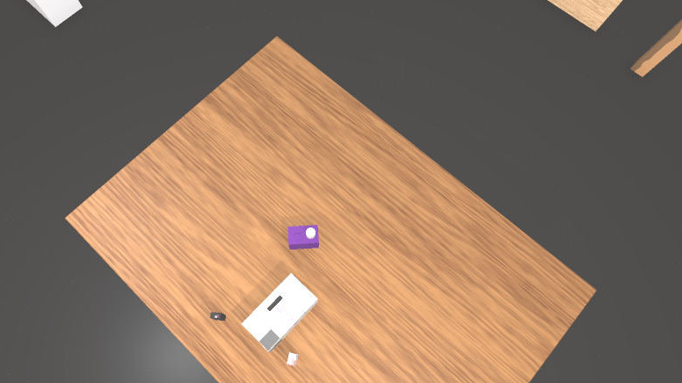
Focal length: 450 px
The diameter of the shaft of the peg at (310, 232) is 22 mm.
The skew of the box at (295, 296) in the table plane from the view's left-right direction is 47 deg.
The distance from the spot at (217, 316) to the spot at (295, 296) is 176 mm.
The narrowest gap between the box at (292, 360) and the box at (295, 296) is 35 mm.
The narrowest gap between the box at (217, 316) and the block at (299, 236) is 213 mm.
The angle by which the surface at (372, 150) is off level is 0 deg.
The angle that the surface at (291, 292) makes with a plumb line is 90 deg.
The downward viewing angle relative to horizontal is 69 deg.
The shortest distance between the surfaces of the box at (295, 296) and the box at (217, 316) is 49 mm.
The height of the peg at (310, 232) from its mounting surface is 18 mm.
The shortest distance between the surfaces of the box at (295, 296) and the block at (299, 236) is 70 mm.
